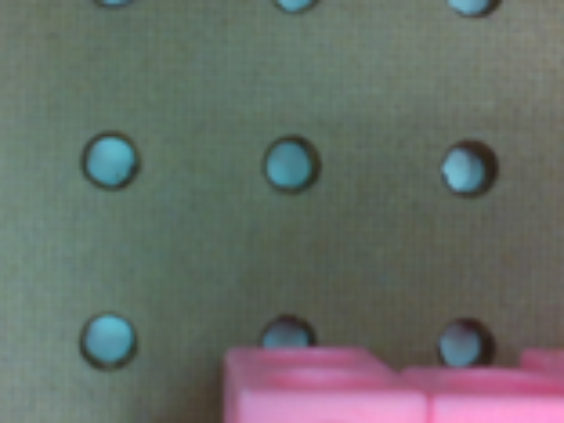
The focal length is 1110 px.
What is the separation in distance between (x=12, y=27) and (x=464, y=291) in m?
0.070

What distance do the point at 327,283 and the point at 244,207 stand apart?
0.015 m

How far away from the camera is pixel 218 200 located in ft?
0.487

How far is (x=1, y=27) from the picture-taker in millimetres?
145

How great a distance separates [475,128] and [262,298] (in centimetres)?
3.7

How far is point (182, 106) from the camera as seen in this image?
148 mm

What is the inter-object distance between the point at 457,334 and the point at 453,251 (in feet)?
0.039

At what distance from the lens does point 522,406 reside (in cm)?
11.4

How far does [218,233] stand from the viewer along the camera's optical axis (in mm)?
149

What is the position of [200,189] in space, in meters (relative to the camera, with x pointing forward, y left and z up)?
(0.148, 0.011, 0.003)

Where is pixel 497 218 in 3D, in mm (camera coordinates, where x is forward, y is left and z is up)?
(153, -29, -1)

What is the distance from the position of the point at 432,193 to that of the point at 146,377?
46 mm

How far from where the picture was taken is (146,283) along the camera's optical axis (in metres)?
0.147

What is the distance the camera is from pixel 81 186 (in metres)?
0.146

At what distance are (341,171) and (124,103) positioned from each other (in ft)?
0.101

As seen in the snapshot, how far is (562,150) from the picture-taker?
0.508ft

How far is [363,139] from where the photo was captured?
151mm

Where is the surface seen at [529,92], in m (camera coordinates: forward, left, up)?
(0.154, -0.034, 0.016)
